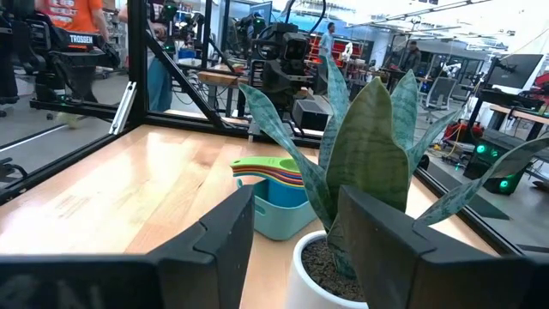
point (511,201) z-depth (centimetres):
270.6
line length point (389,254) to point (103,200) (centimetres):
42.1
point (297,159) distance from viewpoint (centimetres):
19.1
point (539,240) vs point (455,126) farther:
point (455,126)
